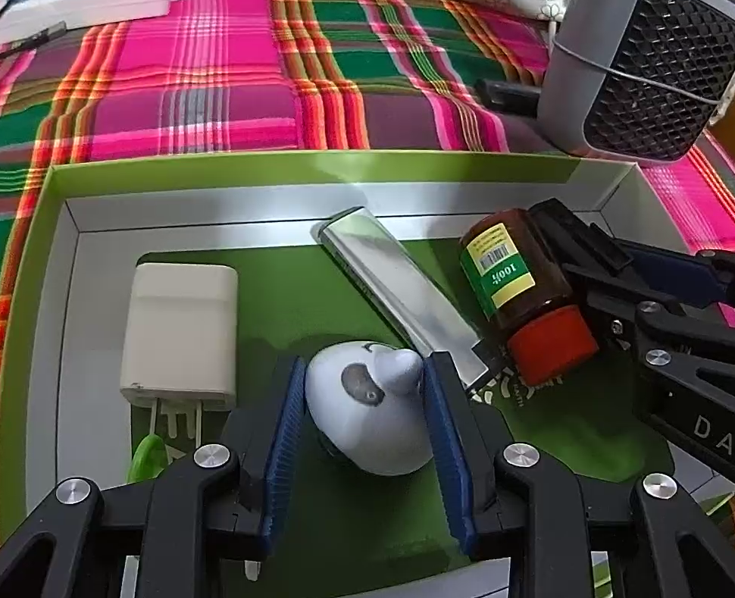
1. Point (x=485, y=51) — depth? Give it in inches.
11 inches
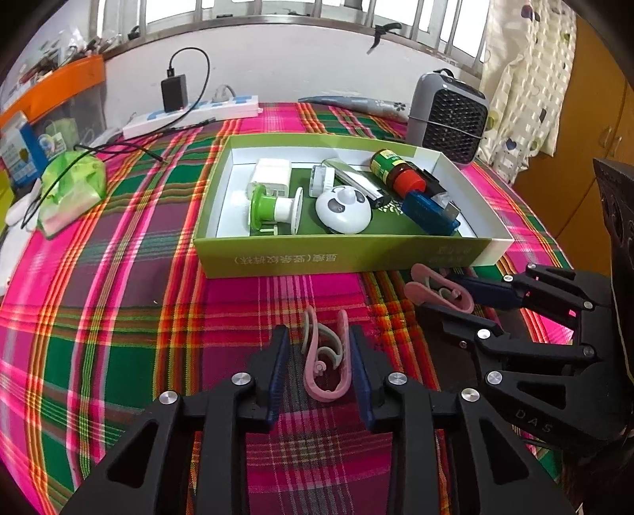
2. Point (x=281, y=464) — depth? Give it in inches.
3 inches
